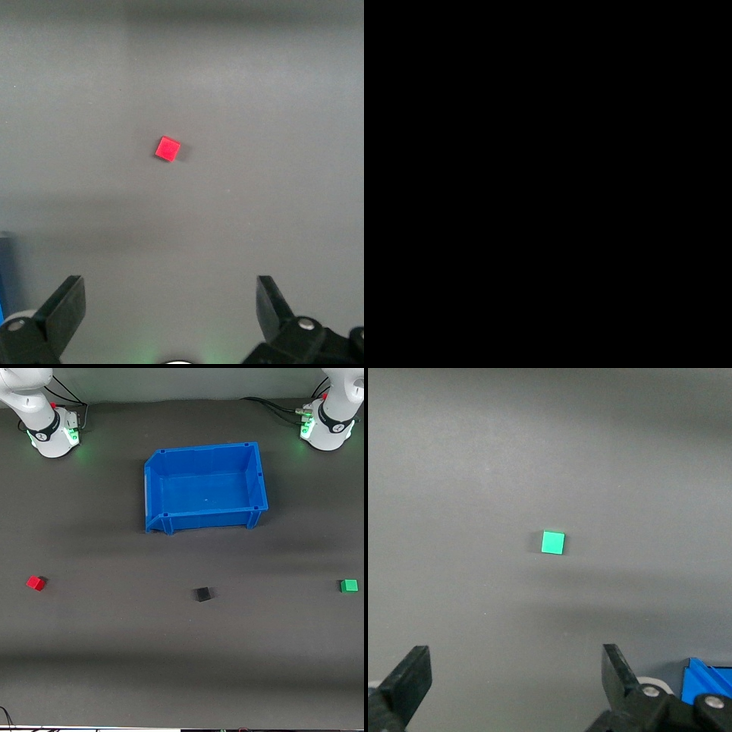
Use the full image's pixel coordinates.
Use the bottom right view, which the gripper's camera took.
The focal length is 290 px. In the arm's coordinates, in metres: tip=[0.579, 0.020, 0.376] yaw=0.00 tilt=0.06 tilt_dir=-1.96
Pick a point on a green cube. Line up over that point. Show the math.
Green cube: at (552, 544)
Where the gripper would land: (535, 557)
Error right in the image ≈ 0.032 m
Error up in the image ≈ 0.025 m
Image right, in the arm's axes = (cos(yaw), sin(yaw)) = (cos(0.00), sin(0.00)) = (1.000, 0.000)
Image up, in the arm's axes = (-sin(yaw), cos(yaw)) = (0.000, 1.000)
Move = error right * image right + error up * image up = 0.032 * (1.000, 0.000) + 0.025 * (0.000, 1.000) = (0.032, 0.025) m
Target = tip + move = (0.579, 0.020) + (0.032, 0.025) = (0.611, 0.045) m
Distance to move = sqrt(0.032^2 + 0.025^2) = 0.041 m
Lined up already (within 0.02 m)? 0.041 >= 0.02, so no
